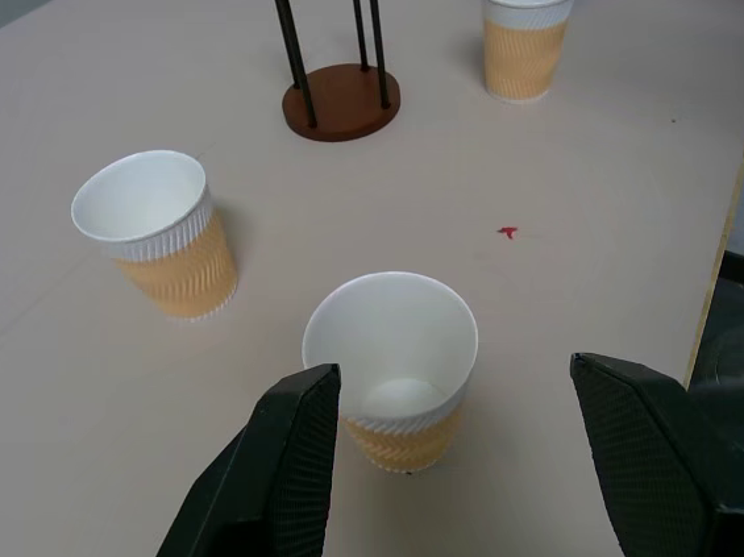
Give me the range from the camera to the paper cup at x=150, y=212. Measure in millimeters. 292 millimeters
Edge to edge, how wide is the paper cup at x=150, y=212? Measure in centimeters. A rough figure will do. 6 centimeters
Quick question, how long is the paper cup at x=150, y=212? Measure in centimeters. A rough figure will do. 9 centimeters
